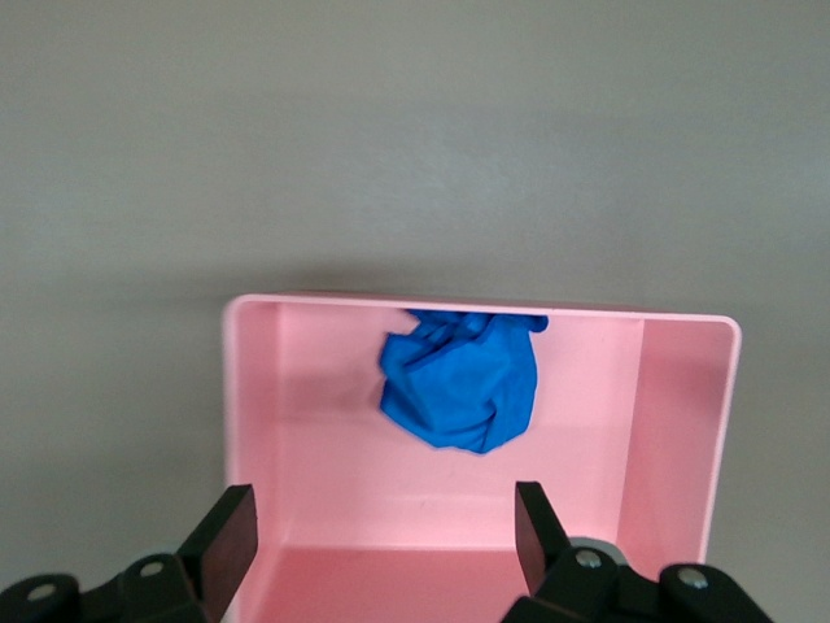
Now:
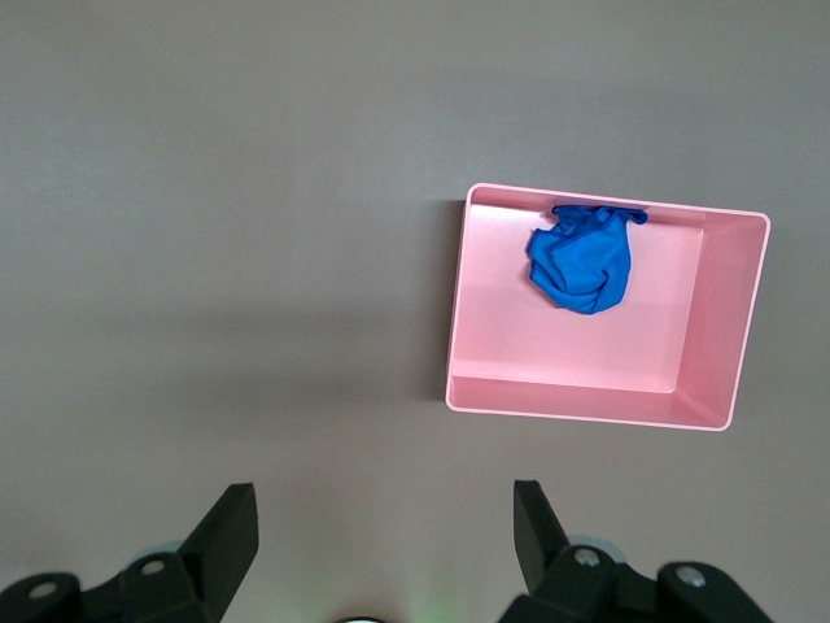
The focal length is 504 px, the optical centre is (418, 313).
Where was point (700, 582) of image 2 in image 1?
on the gripper
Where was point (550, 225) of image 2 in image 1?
[411, 325]
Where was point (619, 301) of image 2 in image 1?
[524, 429]
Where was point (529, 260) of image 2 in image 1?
[382, 378]
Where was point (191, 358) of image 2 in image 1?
out of view
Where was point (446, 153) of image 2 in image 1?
[240, 222]
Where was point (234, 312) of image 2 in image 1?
out of view
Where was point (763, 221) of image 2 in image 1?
[728, 327]
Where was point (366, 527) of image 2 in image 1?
out of view
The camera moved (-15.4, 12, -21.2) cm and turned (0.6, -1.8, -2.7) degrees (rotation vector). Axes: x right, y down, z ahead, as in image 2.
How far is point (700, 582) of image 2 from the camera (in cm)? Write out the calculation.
In image 1: it moves with the camera, so can't triangulate
Depth by eye ≈ 9.6 cm
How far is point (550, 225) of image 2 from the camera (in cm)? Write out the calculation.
In image 1: (411, 325)
Lens distortion: small
Corrected for the turn = (411, 325) rotated by (-0.6, 1.8, 2.7) degrees = (426, 330)
Disparity in x = 426 - 550 = -124 px
Pixels from centre = 426 - 418 = 8 px
Depth = (focal length × move right - pixels from centre × move ahead) / disparity = (504 × (-15.4) - 8 × (-21.2)) / (-124) = (-7761.6 - (-169.6)) / (-124) = -7592 / (-124) = 61.2 cm
